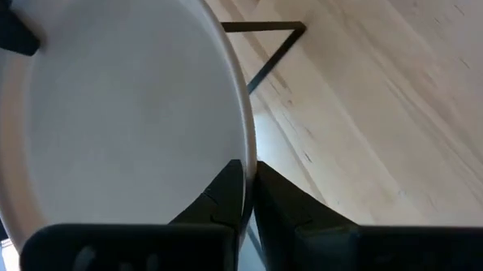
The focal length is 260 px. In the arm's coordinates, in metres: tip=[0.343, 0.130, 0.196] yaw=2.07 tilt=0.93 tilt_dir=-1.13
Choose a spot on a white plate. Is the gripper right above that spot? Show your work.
White plate: pixel (118, 122)
Going straight down, the gripper lands at: (426, 107)
Offset right in the image ~ -0.073 m
Offset up in the image ~ 0.011 m, ignoring height (the point only appears below the landing spot because of the viewpoint)
Image right, in the arm's axes = (cos(yaw), sin(yaw)) = (cos(2.07), sin(2.07)) = (-0.479, 0.878)
Image up, in the arm's axes = (-sin(yaw), cos(yaw)) = (-0.878, -0.479)
Move = offset right * image right + offset up * image up = -0.073 * (-0.479, 0.878) + 0.011 * (-0.878, -0.479) = (0.025, -0.069) m
New position = tip + move = (0.343, 0.130) + (0.025, -0.069) = (0.368, 0.061) m
Distance to move = sqrt(0.025**2 + (-0.069)**2) = 0.073 m
Lined up (within 0.02 m)? 0.073 >= 0.02, so no
